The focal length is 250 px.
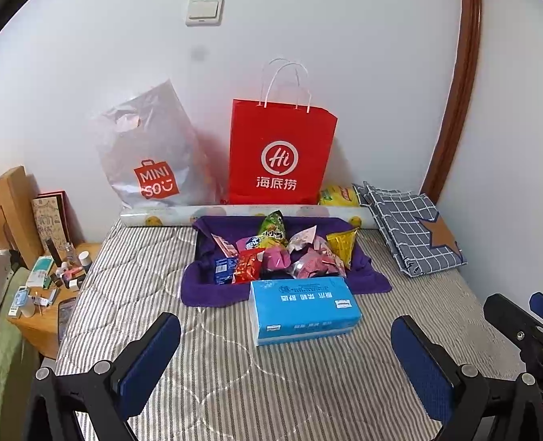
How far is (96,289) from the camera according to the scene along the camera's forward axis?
36.6 cm

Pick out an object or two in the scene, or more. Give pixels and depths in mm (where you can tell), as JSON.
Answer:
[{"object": "yellow chip bag", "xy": [340, 196], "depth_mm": 687}, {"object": "paper roll", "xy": [169, 216], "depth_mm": 528}, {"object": "folded checked cloth", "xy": [410, 228], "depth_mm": 598}, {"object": "red paper bag", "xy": [281, 152], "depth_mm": 553}, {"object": "grey Miniso bag", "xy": [149, 160], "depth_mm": 472}, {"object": "cluttered wooden bedside stand", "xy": [44, 289]}]

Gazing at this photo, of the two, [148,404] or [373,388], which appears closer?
[148,404]

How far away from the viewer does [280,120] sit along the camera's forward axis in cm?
50.9

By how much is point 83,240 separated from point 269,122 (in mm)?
767

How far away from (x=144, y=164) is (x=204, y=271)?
272 millimetres

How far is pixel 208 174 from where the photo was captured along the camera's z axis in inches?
22.45

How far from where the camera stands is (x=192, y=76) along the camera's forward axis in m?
0.534

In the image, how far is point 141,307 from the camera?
1.168 feet

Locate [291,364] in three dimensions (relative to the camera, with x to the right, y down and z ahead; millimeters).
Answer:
(27, 203, 307)

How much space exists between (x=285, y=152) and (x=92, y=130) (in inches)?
18.20

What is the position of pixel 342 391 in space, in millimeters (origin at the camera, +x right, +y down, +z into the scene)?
(97, 236, 273)

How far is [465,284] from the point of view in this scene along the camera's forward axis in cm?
49.5

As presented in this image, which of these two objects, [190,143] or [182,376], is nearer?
[182,376]

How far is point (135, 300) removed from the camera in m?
0.368

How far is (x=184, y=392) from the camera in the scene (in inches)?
9.91

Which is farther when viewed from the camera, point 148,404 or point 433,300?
point 433,300

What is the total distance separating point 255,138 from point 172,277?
336mm
